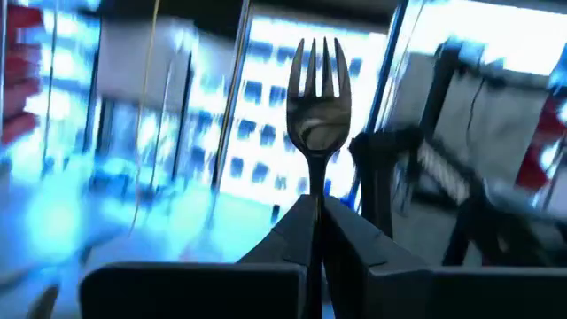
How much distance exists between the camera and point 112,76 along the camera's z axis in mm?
3038

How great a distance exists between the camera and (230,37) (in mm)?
3000

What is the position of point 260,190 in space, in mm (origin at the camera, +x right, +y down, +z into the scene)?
(-298, 328, 3287)

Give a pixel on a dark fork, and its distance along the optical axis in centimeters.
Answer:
[320,115], 10.5 centimeters

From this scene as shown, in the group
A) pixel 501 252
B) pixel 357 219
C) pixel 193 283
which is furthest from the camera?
pixel 501 252

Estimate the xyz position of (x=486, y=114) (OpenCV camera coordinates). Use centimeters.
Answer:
(60.2, -14.2, 85.1)

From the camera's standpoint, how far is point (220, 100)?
3.115 meters

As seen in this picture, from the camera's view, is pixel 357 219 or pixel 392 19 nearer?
pixel 357 219

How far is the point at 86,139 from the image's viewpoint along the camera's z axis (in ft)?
10.386

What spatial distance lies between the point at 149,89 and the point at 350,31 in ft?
7.241

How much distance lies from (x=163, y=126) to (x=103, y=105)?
68.0cm

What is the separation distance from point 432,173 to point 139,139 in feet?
10.976

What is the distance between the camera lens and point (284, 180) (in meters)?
3.250

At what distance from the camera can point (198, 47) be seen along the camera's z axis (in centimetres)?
300.1

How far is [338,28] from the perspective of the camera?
2936 millimetres

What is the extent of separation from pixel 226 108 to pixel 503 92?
8.730 feet

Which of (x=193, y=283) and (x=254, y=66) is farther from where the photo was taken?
(x=254, y=66)

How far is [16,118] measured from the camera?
8.333 feet
